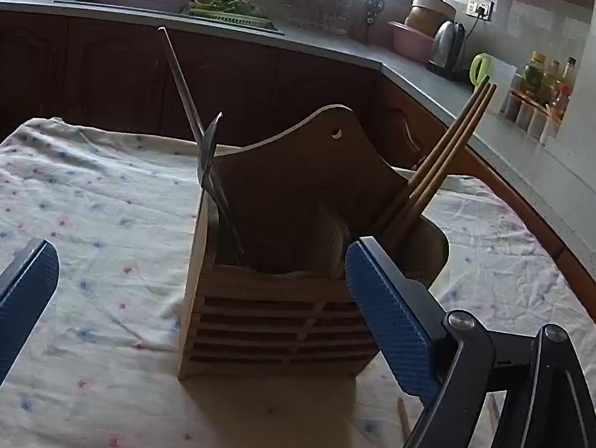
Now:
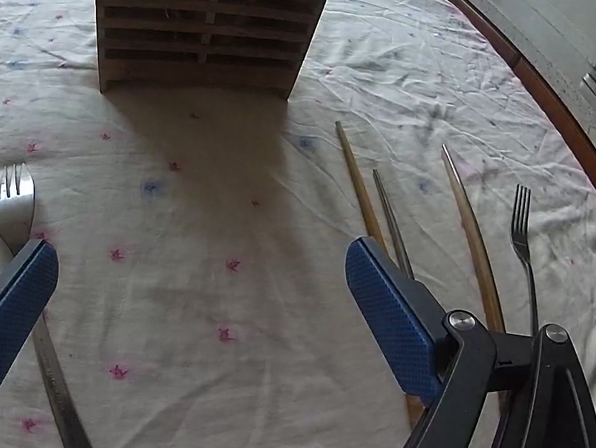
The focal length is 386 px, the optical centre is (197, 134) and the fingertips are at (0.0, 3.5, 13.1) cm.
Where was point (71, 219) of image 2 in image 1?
out of view
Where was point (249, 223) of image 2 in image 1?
out of view
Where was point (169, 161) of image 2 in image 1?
out of view
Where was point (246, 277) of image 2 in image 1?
out of view
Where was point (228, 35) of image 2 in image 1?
[315, 346]
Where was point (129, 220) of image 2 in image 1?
out of view
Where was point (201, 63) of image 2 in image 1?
[283, 365]
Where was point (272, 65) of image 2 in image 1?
[351, 360]
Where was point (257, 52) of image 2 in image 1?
[339, 353]
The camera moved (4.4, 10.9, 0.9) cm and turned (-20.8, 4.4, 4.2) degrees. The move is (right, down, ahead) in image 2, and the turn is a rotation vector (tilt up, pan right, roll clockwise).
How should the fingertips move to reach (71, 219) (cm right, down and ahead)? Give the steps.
Match in image 1: out of view, so can't triangulate
Depth ≈ 18.7 cm
Right of the camera ≈ -6.5 cm
Down from the camera ≈ 4.3 cm
Offset = (right, down, depth) - fingertips = (-6.5, 4.3, 18.7) - (0.0, 3.5, 13.1) = (-6.5, 0.8, 5.6) cm
Between the fingers? no
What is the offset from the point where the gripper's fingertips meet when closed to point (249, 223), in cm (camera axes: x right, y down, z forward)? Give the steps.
Match in image 1: out of view, so can't triangulate
Depth ≈ 20.2 cm
Right of the camera ≈ 2.8 cm
Down from the camera ≈ 4.8 cm
Offset = (right, down, depth) - fingertips = (2.8, 4.8, 20.2) - (0.0, 3.5, 13.1) = (2.8, 1.3, 7.1) cm
Between the fingers? no
